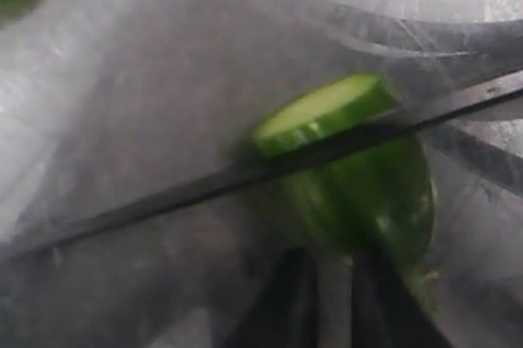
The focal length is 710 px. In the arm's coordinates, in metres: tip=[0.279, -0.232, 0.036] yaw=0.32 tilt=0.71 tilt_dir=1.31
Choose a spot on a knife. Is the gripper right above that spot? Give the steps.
Knife: at (300, 160)
Where the gripper would land: (323, 301)
Gap right in the picture ~ -0.008 m
Gap up in the picture ~ 0.024 m
Picture right, in the arm's axes = (cos(yaw), sin(yaw)) = (cos(0.32), sin(0.32)) = (0.949, 0.315)
Picture up, in the arm's axes = (-sin(yaw), cos(yaw)) = (-0.315, 0.949)
Move = gap right * picture right + gap up * picture up = -0.008 * (0.949, 0.315) + 0.024 * (-0.315, 0.949) = (-0.015, 0.020) m
New position = tip + move = (0.279, -0.232) + (-0.015, 0.020) = (0.264, -0.212) m
Length of the move = sqrt((-0.015)**2 + 0.020**2) = 0.025 m
Lined up (within 0.02 m)? 0.025 >= 0.02, so no
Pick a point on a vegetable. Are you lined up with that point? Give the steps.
Vegetable: at (365, 189)
Where the gripper would land: (323, 301)
Gap right in the picture ~ 0.002 m
Gap up in the picture ~ 0.018 m
Picture right, in the arm's axes = (cos(yaw), sin(yaw)) = (cos(0.32), sin(0.32)) = (0.949, 0.315)
Picture up, in the arm's axes = (-sin(yaw), cos(yaw)) = (-0.315, 0.949)
Move = gap right * picture right + gap up * picture up = 0.002 * (0.949, 0.315) + 0.018 * (-0.315, 0.949) = (-0.004, 0.018) m
New position = tip + move = (0.279, -0.232) + (-0.004, 0.018) = (0.275, -0.214) m
Length of the move = sqrt((-0.004)**2 + 0.018**2) = 0.018 m
Lined up (within 0.02 m)? 0.018 < 0.02, so yes
